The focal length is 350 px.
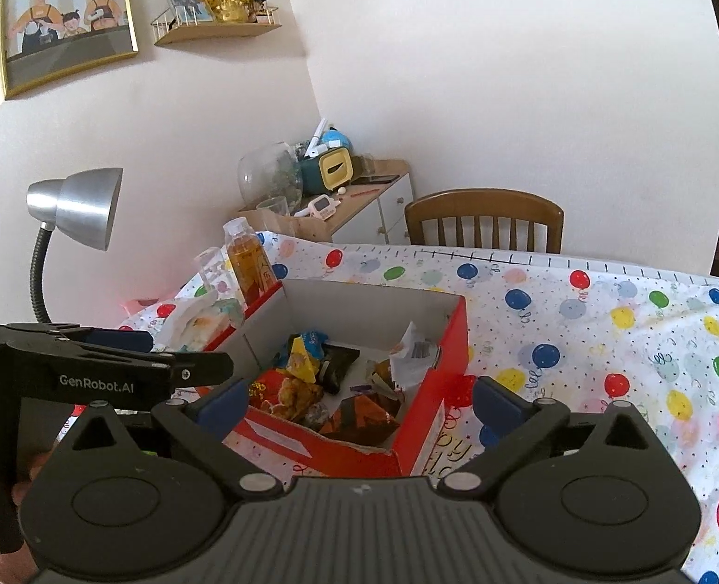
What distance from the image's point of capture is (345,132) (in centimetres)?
129.5

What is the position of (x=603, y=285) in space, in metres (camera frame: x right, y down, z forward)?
(0.405, -0.012, 0.479)

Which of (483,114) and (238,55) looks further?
(483,114)

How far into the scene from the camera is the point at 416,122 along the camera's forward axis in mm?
1151

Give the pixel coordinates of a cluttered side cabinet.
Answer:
(345,200)

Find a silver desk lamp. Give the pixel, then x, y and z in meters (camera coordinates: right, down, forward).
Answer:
(70, 214), at (-0.416, -0.113, 0.367)

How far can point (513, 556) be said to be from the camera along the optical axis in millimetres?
36

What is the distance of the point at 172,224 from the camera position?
82.1 centimetres

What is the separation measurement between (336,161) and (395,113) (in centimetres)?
30.4

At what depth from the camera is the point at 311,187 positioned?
43.40 inches

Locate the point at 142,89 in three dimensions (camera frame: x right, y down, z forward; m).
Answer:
(-0.560, -0.525, 0.662)

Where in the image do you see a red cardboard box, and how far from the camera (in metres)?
(451, 358), 0.346 metres

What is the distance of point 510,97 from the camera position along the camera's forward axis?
3.103ft

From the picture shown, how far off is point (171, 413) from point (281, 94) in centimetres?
127.6

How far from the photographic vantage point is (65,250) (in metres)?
0.57

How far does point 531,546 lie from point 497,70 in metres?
1.23

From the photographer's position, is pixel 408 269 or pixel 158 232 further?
pixel 158 232

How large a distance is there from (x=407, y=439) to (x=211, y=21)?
1.06 meters

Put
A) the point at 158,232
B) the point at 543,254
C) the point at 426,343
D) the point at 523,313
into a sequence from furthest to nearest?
the point at 158,232 > the point at 543,254 > the point at 523,313 > the point at 426,343

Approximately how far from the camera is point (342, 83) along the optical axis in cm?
117.8
